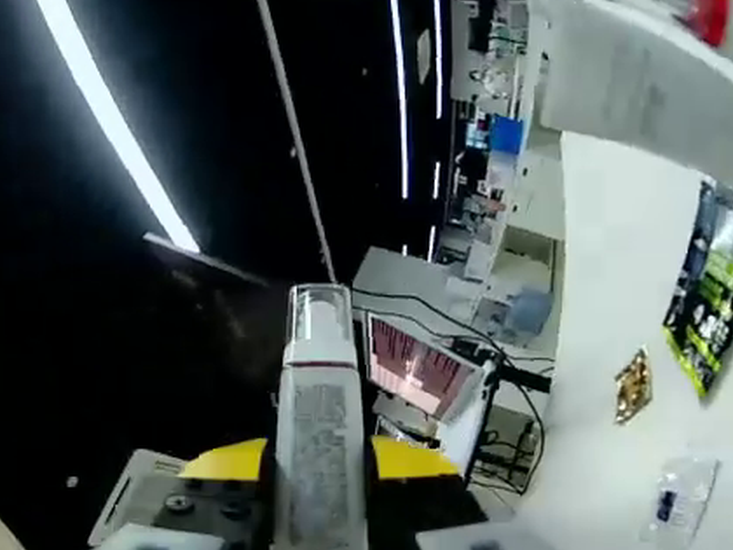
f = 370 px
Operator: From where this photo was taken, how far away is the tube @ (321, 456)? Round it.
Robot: About 10 centimetres.
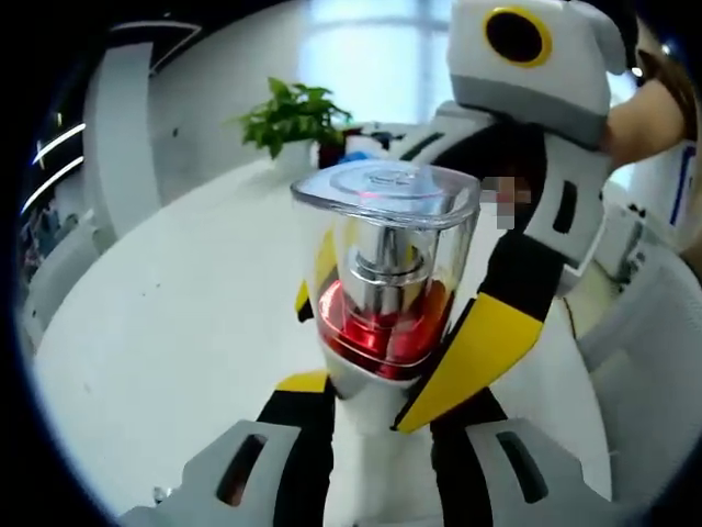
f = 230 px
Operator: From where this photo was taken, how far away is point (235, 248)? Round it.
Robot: About 35 centimetres.
